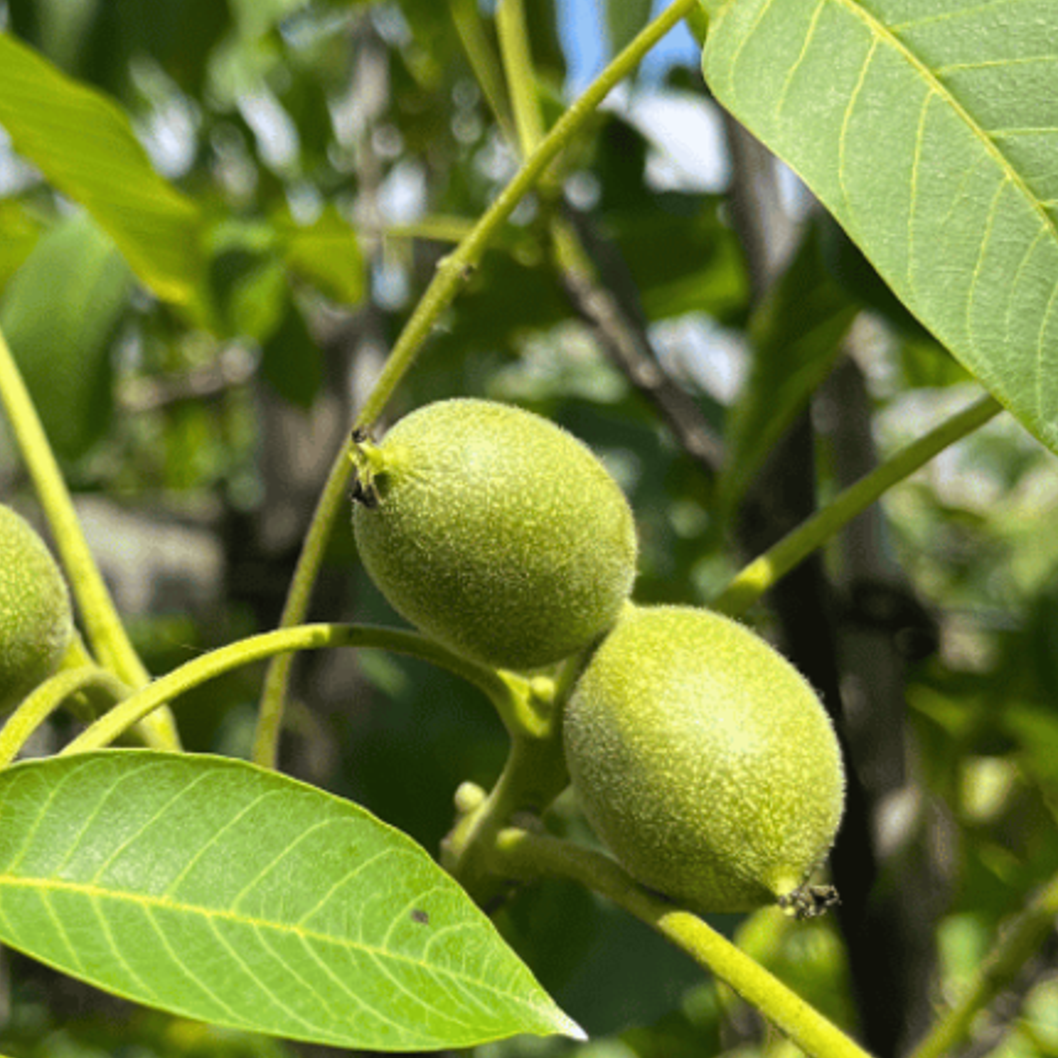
Compute the depth of the green leaf at (242, 904) in camera coordinates.
About 0.264 metres

depth from camera for the green walnut fruit at (704, 761)
About 0.296 metres

Depth reading at pixel (1051, 348)?
About 0.265 metres

